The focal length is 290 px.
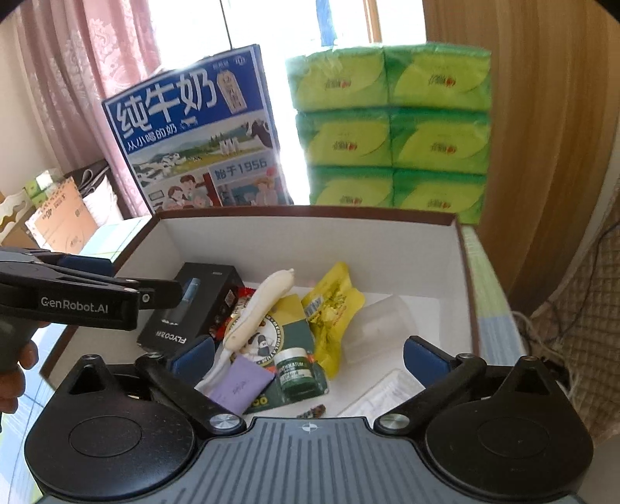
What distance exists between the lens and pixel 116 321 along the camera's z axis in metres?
0.121

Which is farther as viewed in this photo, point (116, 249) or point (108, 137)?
point (108, 137)

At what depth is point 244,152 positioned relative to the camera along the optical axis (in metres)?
0.366

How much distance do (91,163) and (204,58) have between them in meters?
1.439

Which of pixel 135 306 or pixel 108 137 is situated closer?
pixel 135 306

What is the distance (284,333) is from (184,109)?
0.303 metres

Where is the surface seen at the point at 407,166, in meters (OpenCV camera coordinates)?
(0.130, -0.134, 0.352)

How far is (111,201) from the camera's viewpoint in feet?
4.122

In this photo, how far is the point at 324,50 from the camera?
11.32 inches

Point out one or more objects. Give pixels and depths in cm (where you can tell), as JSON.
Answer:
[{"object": "blue milk carton", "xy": [198, 136], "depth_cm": 33.7}, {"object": "yellow snack pouch", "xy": [333, 310], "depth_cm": 25.9}, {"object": "purple sachet", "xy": [240, 384], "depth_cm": 25.5}, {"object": "brown-rimmed white box", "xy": [310, 240], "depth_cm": 29.1}, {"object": "wooden panel", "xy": [543, 136]}, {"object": "cream-white sausage-shaped pack", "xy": [264, 306], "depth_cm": 29.2}]

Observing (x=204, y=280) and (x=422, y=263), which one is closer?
(x=422, y=263)

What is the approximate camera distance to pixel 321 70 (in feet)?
0.989

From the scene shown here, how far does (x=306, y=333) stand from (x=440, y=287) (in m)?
0.149

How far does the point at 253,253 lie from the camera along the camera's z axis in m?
0.327

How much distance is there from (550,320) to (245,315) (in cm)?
75.2

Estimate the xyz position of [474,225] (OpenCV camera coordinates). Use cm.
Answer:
(24.2, -6.3, 37.3)

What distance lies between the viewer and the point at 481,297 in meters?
0.295

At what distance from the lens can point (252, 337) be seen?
0.292 metres
